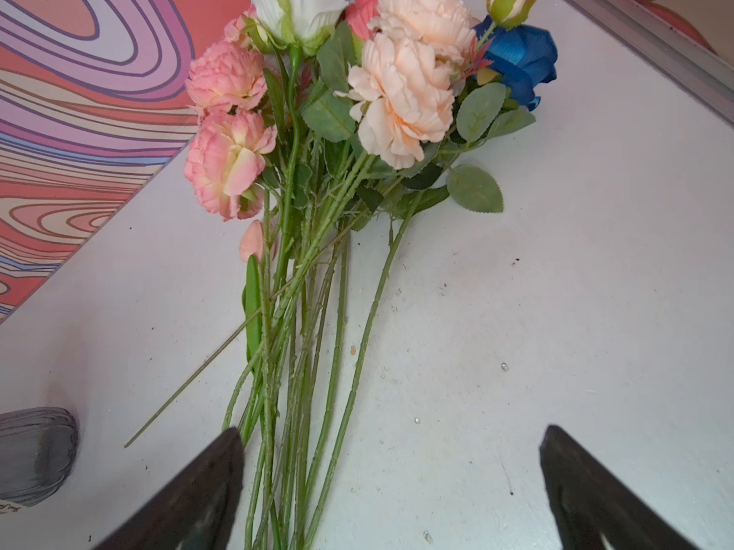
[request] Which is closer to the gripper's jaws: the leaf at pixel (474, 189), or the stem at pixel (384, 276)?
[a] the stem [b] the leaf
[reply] a
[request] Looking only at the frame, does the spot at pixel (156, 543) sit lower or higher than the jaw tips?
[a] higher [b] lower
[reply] b
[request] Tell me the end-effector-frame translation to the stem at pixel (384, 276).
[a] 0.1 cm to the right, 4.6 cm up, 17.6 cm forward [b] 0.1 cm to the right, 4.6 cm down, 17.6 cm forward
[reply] b
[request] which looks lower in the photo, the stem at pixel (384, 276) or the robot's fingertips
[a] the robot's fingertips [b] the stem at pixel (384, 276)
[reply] a
